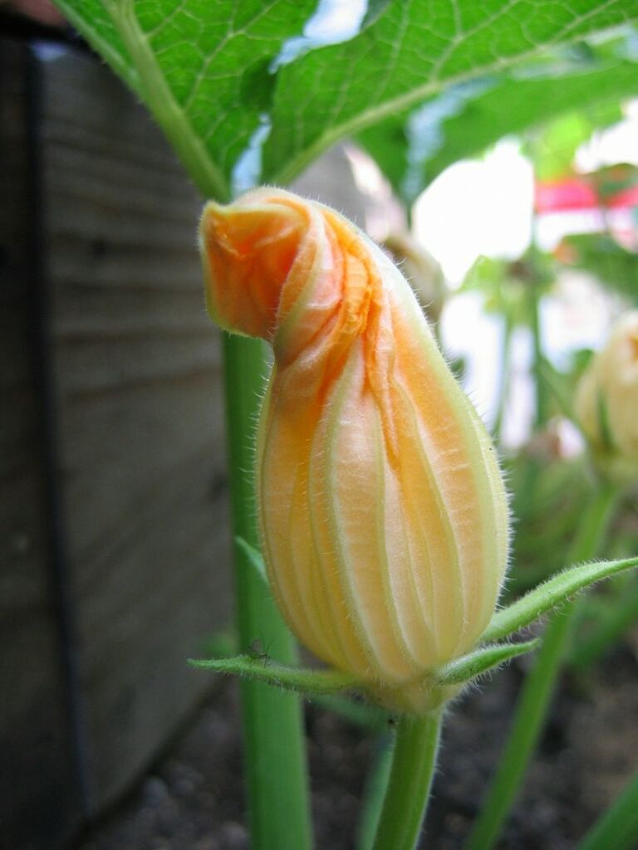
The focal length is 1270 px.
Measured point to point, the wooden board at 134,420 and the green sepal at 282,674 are six inches apart.
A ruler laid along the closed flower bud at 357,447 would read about three inches.
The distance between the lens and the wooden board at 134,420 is twelve inches.
